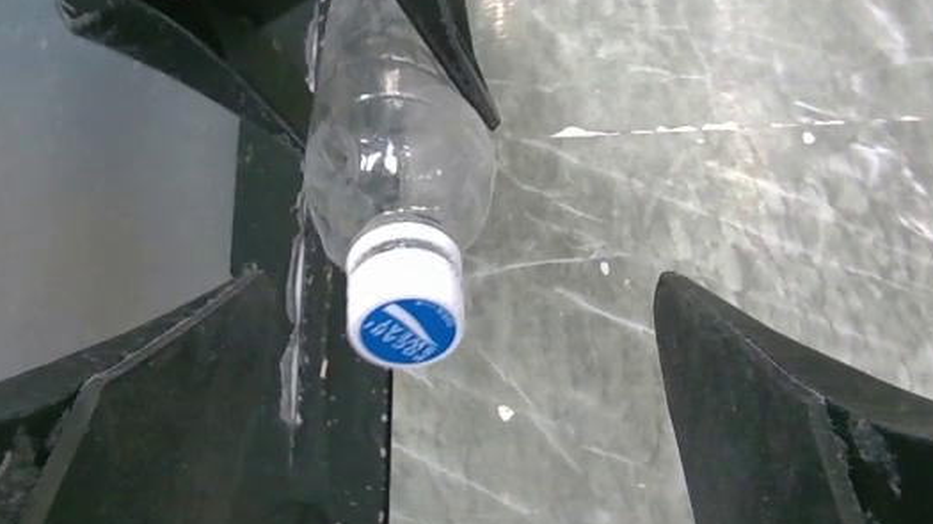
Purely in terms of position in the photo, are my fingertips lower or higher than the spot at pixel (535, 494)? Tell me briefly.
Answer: The fingertips are higher in the photo.
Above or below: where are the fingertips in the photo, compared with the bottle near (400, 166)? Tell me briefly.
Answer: In the photo, the fingertips are below the bottle near (400, 166).
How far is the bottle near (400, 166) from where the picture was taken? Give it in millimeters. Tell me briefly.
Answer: Around 201 millimeters.
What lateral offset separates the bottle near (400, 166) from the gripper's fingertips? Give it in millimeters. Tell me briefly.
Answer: 20 millimeters left or so.
